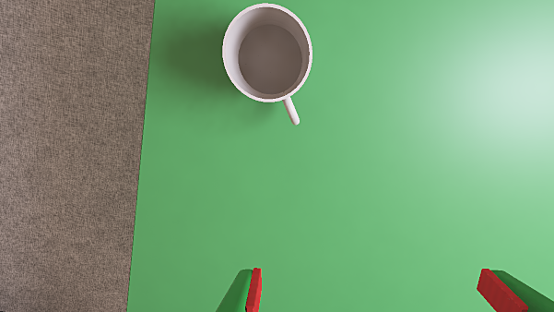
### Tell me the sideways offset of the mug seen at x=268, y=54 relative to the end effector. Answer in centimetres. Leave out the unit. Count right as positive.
-5.5

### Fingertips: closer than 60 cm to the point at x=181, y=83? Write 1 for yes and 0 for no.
1

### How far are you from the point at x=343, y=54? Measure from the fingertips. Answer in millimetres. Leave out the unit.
394

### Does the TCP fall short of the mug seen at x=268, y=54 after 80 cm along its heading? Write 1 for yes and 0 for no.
0

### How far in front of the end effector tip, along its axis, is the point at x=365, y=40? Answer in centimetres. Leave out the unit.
38.2

